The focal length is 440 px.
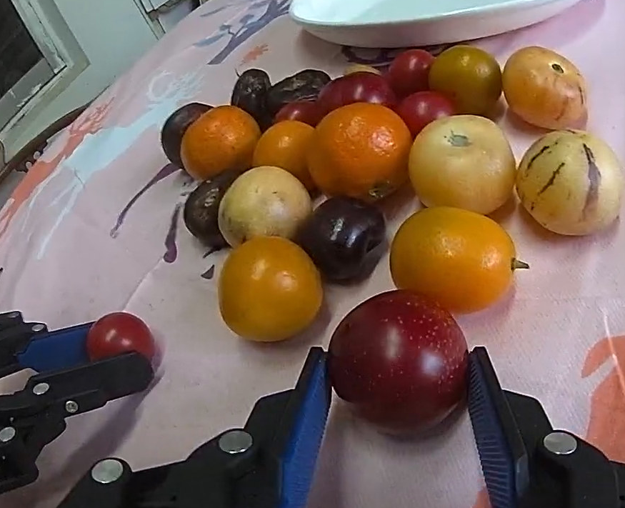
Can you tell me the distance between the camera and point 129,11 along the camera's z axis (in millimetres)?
1260

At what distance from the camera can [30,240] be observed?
0.329 metres

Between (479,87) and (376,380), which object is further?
(479,87)

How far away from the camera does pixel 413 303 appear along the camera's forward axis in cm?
11.4

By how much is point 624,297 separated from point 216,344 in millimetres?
155

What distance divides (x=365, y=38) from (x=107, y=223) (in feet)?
0.700

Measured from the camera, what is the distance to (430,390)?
0.100 m

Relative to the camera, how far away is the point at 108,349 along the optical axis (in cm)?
17.2

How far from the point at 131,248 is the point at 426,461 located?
8.25 inches

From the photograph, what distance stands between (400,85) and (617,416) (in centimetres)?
19.0

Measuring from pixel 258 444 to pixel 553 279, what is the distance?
109mm

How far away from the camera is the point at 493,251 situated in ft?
0.402

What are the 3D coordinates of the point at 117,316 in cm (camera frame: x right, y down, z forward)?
(-8.7, 2.7, 18.1)

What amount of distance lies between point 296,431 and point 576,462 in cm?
5.4

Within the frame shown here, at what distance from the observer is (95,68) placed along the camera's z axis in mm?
1232

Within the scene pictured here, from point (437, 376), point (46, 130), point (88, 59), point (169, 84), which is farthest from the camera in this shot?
point (88, 59)

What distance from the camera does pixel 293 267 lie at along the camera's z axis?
148 mm

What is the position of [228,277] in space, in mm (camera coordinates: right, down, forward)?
(-30, 8, 153)

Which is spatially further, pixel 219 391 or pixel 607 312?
pixel 219 391

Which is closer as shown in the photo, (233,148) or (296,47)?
(233,148)

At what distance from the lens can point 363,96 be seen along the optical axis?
0.636 feet

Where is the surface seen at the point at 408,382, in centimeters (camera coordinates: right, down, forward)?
(2.2, 3.1, 10.0)

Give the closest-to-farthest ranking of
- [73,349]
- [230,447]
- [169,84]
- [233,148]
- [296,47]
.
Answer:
[230,447] → [73,349] → [233,148] → [296,47] → [169,84]
